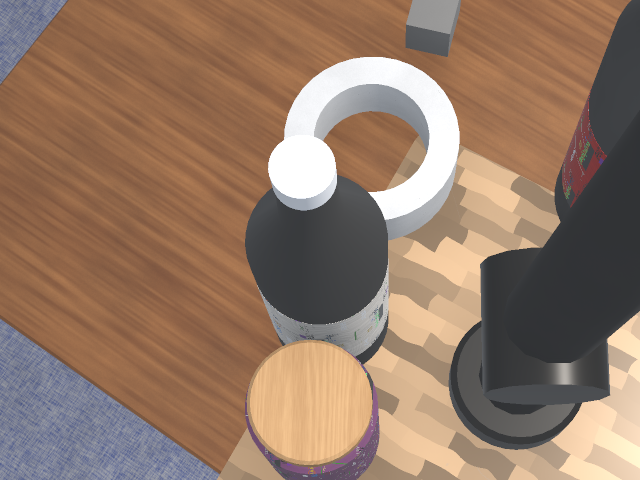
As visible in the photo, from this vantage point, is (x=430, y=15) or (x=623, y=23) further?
(x=430, y=15)

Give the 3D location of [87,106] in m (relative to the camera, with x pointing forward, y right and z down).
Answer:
(0.908, -0.166, -0.095)

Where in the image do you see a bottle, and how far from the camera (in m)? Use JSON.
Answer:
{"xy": [319, 252], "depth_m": 0.629}

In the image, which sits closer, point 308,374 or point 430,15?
point 308,374

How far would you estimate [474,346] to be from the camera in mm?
808

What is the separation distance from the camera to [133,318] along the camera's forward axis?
2.829ft

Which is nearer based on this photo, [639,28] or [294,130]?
[639,28]

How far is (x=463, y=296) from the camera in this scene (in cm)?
85.3

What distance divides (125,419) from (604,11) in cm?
80.7

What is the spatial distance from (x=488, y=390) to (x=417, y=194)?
0.204 meters

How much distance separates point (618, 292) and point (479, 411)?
1.030 ft

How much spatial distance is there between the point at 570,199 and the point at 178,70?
29.4cm

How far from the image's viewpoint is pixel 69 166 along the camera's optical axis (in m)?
0.896

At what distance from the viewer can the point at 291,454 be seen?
0.697m

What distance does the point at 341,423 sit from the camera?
0.701 meters

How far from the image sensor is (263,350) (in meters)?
0.851

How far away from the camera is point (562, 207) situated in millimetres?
845

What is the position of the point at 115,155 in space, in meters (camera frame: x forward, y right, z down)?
(0.896, -0.144, -0.059)

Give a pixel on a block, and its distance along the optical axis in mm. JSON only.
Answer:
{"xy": [432, 25], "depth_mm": 871}
